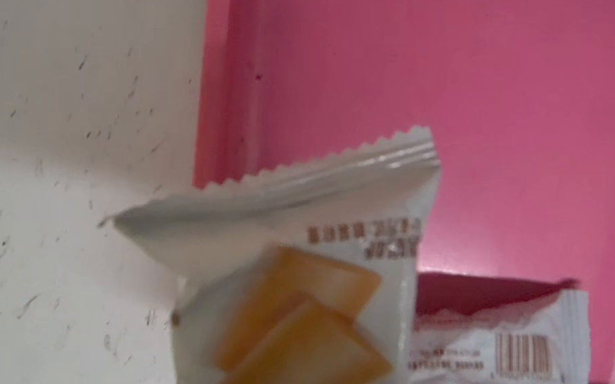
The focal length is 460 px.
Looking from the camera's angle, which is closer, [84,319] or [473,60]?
[473,60]

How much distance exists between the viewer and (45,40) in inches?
7.10

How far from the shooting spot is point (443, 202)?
0.152 m

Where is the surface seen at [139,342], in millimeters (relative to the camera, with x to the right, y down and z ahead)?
(-68, 57, 186)

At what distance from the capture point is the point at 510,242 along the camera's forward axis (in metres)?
0.159

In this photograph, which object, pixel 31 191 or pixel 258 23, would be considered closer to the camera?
pixel 258 23

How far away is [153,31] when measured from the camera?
18.8cm

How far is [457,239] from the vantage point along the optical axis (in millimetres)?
156

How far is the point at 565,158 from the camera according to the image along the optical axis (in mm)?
153

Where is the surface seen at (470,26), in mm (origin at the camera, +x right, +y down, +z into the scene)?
(49, -47, 137)

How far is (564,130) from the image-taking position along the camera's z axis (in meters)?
0.151

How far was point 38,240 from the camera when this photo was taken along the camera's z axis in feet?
0.590

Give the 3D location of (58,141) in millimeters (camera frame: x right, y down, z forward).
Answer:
(-101, -20, 181)

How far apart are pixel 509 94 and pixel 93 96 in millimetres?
157

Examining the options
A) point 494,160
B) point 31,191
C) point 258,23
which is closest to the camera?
point 258,23

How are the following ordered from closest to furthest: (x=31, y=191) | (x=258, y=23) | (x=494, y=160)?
1. (x=258, y=23)
2. (x=494, y=160)
3. (x=31, y=191)

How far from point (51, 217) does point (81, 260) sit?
0.020 m

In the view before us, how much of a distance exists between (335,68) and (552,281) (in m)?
0.105

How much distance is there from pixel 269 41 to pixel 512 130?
0.270 feet

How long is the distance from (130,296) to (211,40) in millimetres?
122

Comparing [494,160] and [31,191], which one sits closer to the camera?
[494,160]

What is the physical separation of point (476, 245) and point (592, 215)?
0.042 meters

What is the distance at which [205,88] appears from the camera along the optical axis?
0.337 feet
